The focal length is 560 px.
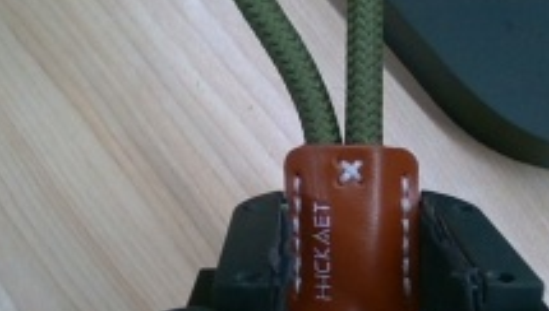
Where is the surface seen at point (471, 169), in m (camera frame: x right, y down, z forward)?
(0.085, 0.006, 0.236)

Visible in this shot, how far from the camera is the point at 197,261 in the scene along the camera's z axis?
22.9 centimetres

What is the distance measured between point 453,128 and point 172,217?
12.7cm

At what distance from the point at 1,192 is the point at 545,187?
23.3 centimetres

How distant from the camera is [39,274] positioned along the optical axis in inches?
9.07

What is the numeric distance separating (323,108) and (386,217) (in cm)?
2.4

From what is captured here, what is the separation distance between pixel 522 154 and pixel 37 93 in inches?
8.32

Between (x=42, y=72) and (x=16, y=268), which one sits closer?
(x=16, y=268)

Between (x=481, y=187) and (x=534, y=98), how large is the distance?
0.048 meters

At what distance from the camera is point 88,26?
261mm

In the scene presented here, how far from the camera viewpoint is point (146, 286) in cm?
22.7

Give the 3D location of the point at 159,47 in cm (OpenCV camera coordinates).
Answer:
(-5.1, -4.8, 25.7)

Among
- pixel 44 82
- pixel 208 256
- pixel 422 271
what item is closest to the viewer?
pixel 422 271

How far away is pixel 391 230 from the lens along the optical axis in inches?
3.69

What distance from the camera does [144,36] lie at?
0.849 ft

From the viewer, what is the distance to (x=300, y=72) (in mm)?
105

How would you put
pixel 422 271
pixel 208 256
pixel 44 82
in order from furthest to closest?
pixel 44 82 > pixel 208 256 > pixel 422 271

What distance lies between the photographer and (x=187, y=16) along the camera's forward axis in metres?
0.261

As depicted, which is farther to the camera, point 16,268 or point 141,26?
point 141,26

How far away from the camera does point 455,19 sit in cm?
25.4

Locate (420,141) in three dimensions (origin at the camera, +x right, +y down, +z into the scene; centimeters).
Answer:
(6.4, -0.6, 24.0)

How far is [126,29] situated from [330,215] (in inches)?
7.65

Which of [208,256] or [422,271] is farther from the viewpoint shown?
[208,256]
